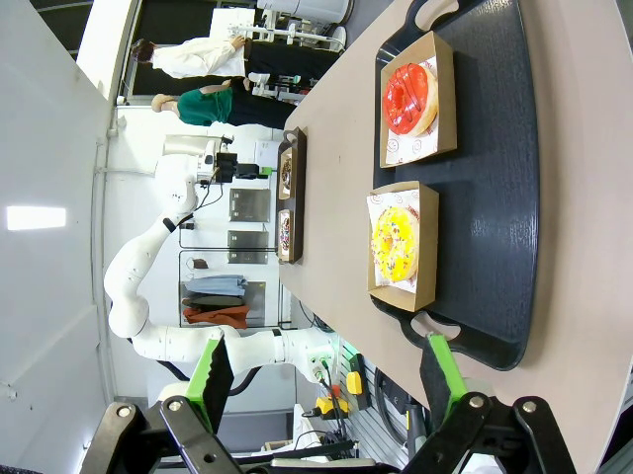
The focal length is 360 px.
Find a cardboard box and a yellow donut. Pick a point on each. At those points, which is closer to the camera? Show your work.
Cardboard box: pixel (429, 46), depth ≈ 33.8 cm
Yellow donut: pixel (397, 231), depth ≈ 41.3 cm
Comparison: 33.8 < 41.3
Closer: cardboard box
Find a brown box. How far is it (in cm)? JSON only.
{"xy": [406, 300], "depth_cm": 39.9}
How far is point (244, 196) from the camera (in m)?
4.359
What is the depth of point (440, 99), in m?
0.338
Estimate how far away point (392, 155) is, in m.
0.437
